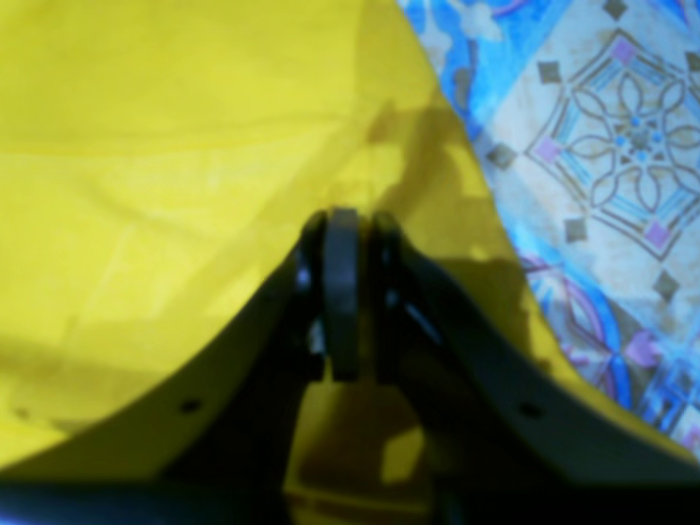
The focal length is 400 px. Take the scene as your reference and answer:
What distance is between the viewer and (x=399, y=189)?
0.123 meters

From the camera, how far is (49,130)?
11.8 centimetres

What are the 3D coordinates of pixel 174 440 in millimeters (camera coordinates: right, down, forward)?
(-22, 22, 51)

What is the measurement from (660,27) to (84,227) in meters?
0.199

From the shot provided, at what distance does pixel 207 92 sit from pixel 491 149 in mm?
90

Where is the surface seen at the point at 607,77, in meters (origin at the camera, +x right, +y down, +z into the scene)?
(0.087, -0.062, 0.132)

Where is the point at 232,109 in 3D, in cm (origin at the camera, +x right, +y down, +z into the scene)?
(-3.6, -4.7, 12.2)

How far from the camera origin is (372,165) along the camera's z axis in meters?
0.123

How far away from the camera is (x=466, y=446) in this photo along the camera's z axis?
65 millimetres

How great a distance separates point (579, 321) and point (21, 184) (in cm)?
17.1

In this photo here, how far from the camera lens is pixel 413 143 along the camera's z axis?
0.124 meters

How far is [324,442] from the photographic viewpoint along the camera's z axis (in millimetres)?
106

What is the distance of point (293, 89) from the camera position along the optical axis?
0.408 ft

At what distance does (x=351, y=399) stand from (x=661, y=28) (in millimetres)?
163

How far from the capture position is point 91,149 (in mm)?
118

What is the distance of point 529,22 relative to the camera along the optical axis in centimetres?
13.2

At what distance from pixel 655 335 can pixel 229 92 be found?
15.3 cm
